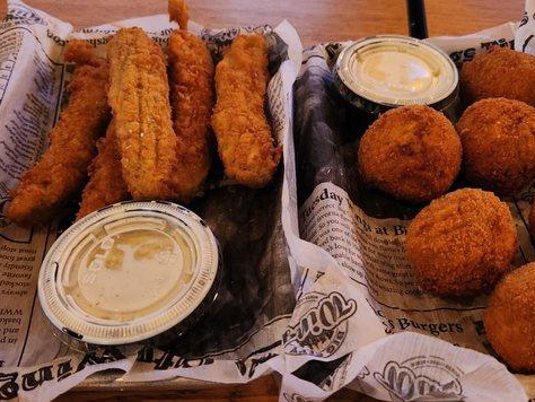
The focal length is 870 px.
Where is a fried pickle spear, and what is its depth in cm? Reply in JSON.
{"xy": [67, 141], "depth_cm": 42.8}
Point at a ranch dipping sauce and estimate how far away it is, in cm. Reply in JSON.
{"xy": [129, 272], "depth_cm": 36.5}
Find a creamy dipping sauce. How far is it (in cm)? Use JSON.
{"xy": [394, 73], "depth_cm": 46.1}
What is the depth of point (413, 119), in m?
0.410
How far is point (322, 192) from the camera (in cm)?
39.2
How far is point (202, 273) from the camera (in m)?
0.364
